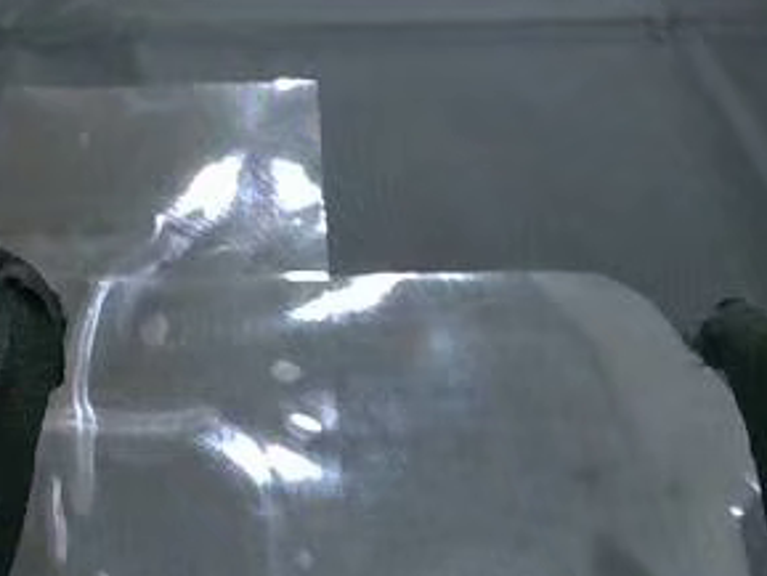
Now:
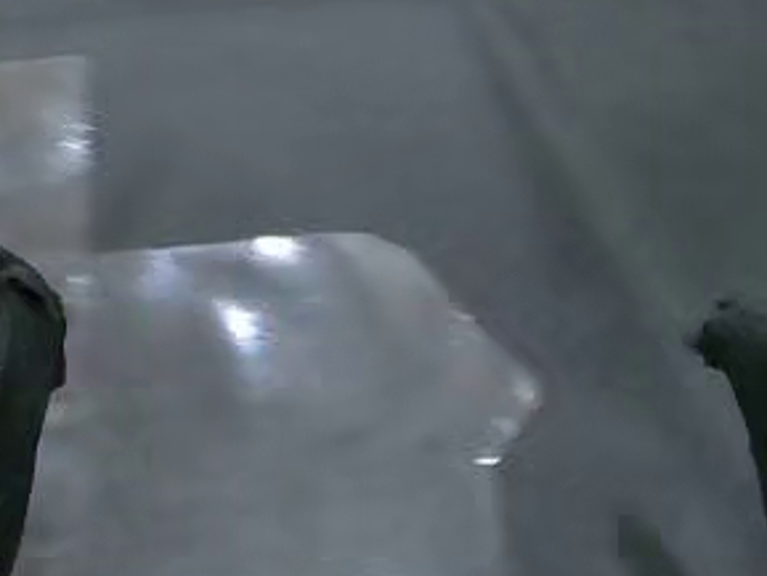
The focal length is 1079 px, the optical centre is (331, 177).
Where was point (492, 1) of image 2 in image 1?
[708, 51]
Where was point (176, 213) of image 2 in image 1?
[411, 242]
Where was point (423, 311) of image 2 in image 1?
[658, 358]
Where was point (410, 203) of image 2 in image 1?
[638, 248]
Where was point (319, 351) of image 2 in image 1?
[560, 389]
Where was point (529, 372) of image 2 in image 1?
out of view
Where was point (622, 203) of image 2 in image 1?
out of view
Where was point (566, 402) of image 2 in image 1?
out of view
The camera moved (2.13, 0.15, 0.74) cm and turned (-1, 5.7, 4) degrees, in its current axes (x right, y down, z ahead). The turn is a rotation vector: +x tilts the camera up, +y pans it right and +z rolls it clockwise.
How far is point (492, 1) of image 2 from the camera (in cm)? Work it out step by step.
In image 1: (708, 51)
Lens distortion: small
Without the rotation = (708, 51) rotated by (1, -5.7, -4) degrees = (582, 14)
Shift in x = 582 − 492 = 90 px
Pixels from centre = 582 − 331 = 251 px
Depth = (focal length × move right − pixels from centre × move ahead) / shift = (1079 × 2.13 − 251 × 0.74) / 90 = (2298.27 − 185.74) / 90 = 2112.53 / 90 = 23.5 cm
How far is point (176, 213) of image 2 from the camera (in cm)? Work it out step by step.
In image 1: (411, 242)
Lens distortion: small
Without the rotation = (411, 242) rotated by (1, -5.7, -4) degrees = (307, 221)
Shift in x = 307 − 176 = 131 px
Pixels from centre = 307 − 331 = -24 px
Depth = (focal length × move right − pixels from centre × move ahead) / shift = (1079 × 2.13 − (-24) × 0.74) / 131 = (2298.27 − (-17.76)) / 131 = 2316.03 / 131 = 17.7 cm
